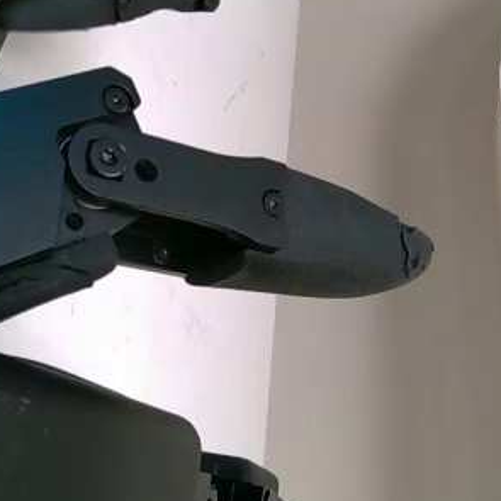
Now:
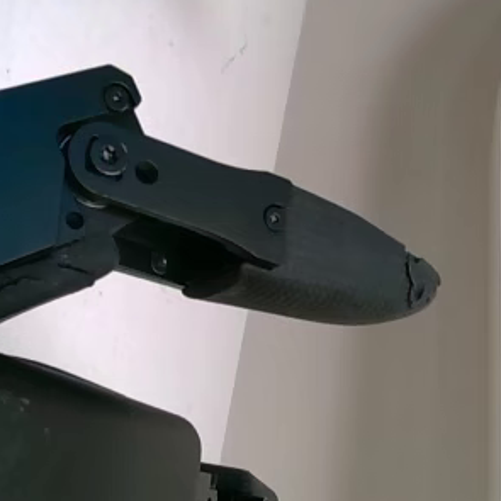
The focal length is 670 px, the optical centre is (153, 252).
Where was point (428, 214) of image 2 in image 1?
[443, 233]
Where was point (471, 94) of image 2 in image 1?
[471, 111]
